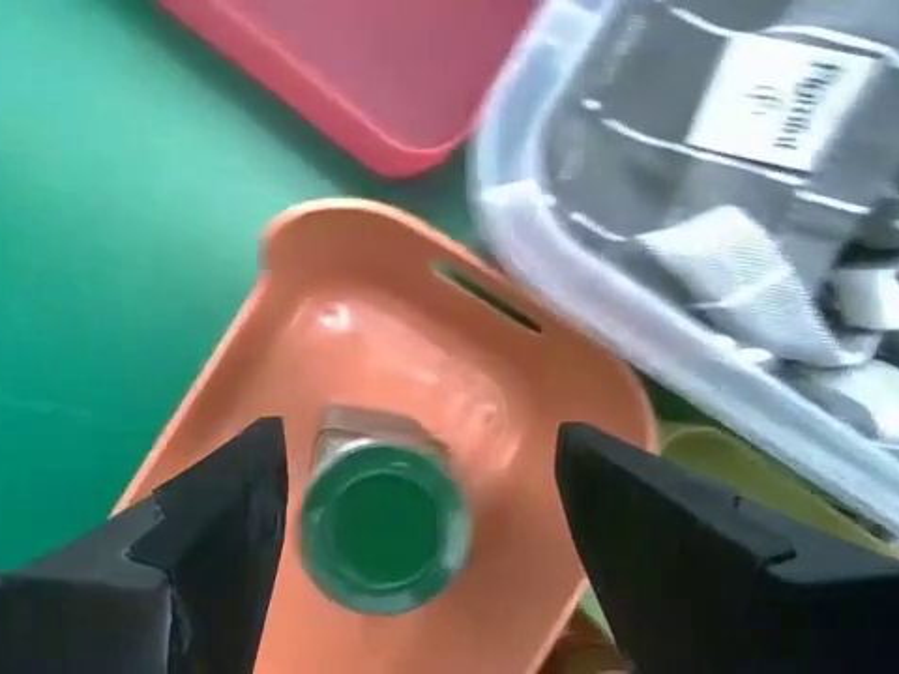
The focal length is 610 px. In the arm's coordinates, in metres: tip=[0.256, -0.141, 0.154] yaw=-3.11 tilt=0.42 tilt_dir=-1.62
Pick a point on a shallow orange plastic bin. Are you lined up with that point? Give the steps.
Shallow orange plastic bin: pixel (326, 324)
Spot straight below the gripper: (399, 421)
Offset right in the image: about -0.024 m
Offset up in the image: about 0.035 m
Image right, in the arm's axes = (cos(yaw), sin(yaw)) = (cos(-3.11), sin(-3.11)) = (-1.000, -0.032)
Image up, in the arm's axes = (-sin(yaw), cos(yaw)) = (0.032, -1.000)
Move = offset right * image right + offset up * image up = -0.024 * (-1.000, -0.032) + 0.035 * (0.032, -1.000) = (0.025, -0.034) m
Goal = tip + move = (0.256, -0.141) + (0.025, -0.034) = (0.281, -0.175) m
Distance to move = sqrt(0.025^2 + (-0.034)^2) = 0.042 m
Lined up (within 0.02 m)? 0.042 >= 0.02, so no
